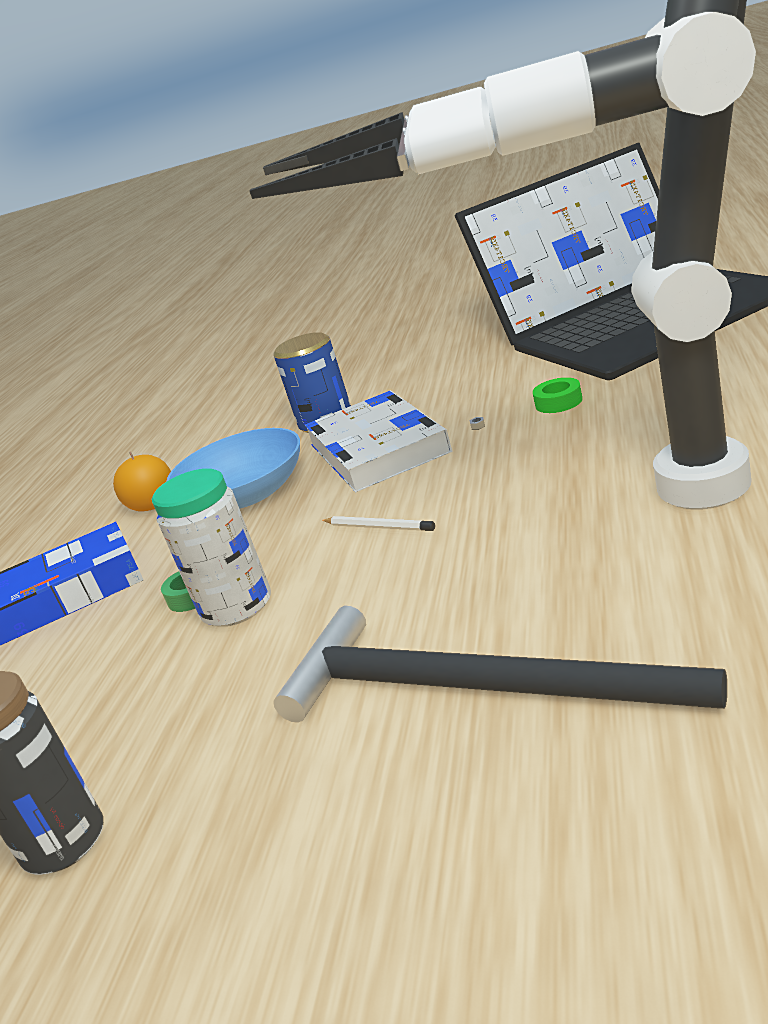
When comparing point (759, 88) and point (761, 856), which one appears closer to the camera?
point (761, 856)

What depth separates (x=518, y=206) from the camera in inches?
49.79

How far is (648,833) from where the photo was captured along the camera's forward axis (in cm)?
53.0

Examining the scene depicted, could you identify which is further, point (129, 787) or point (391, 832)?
point (129, 787)

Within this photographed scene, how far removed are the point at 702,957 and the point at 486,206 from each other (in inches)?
39.82

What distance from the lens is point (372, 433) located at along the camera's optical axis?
1.07 metres

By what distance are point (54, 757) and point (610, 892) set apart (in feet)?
1.17

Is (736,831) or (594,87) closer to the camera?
(736,831)

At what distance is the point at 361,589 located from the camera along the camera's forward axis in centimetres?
83.9

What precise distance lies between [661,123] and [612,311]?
1.43 metres

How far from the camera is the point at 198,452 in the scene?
1124 mm

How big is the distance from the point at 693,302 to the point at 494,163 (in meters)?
2.01

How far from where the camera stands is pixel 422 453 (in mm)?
1028

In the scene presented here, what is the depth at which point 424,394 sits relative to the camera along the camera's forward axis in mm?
1210

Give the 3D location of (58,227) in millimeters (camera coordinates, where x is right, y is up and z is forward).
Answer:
(-1438, 1257, 4134)

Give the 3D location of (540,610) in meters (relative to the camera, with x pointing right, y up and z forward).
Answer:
(0.124, -0.078, 0.740)

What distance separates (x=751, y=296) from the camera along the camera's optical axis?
3.828 ft
